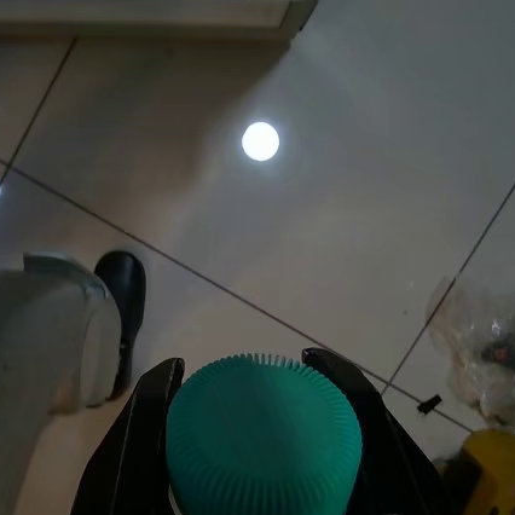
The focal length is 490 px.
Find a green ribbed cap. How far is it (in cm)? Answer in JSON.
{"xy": [265, 446], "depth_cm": 6.6}
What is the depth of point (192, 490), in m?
0.06
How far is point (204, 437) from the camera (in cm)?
6.8
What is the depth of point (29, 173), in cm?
61.5
